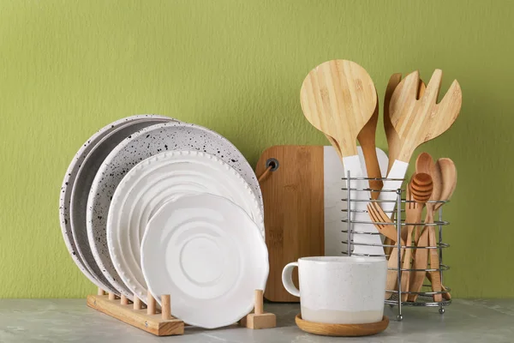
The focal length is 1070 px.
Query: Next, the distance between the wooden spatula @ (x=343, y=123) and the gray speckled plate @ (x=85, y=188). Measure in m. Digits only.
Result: 0.31
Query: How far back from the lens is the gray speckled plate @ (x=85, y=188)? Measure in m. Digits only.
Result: 1.23
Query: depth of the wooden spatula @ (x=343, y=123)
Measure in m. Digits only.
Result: 1.23
